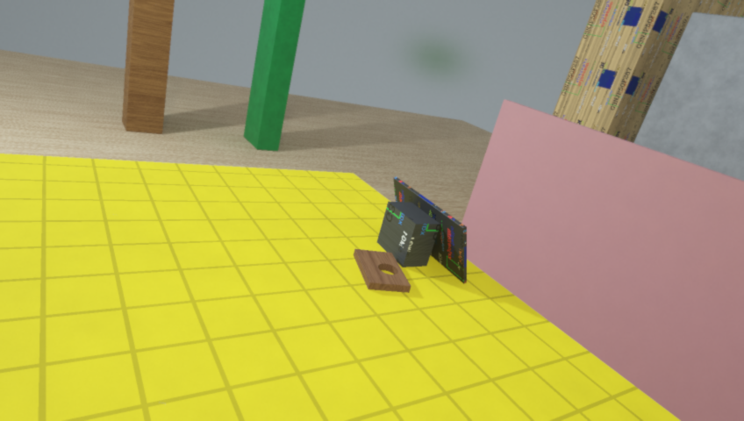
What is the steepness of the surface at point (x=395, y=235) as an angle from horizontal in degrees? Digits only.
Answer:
90
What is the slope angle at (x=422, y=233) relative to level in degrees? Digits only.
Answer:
90
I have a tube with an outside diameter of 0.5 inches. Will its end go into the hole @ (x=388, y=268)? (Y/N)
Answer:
Y
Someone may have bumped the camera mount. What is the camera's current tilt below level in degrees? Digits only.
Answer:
20
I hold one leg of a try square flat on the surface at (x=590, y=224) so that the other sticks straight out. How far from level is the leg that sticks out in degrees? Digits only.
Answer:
0
